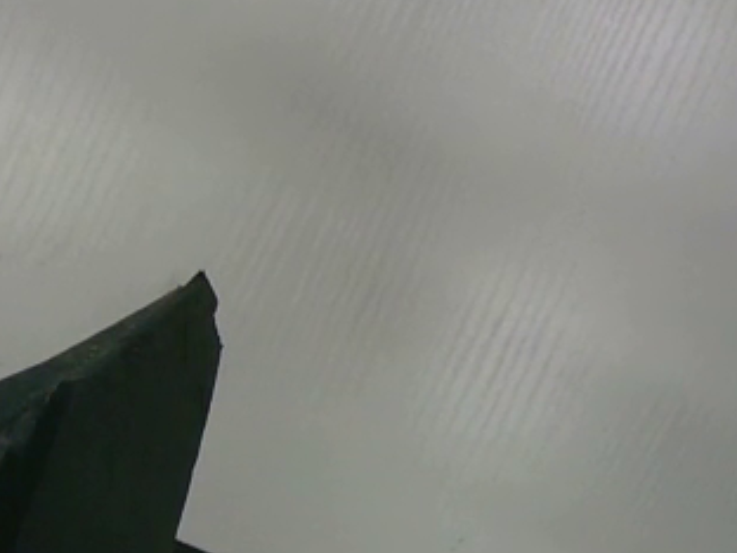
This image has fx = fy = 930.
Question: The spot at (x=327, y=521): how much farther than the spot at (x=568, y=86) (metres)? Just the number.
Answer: 0.048

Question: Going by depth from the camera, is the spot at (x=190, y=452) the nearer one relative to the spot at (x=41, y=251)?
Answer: Yes.

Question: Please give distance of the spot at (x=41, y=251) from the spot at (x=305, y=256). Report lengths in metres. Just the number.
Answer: 0.092

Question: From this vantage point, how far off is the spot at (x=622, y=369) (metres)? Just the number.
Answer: 0.341

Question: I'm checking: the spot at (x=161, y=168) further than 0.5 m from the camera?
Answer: No.

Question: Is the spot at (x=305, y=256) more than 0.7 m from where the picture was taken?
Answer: No.

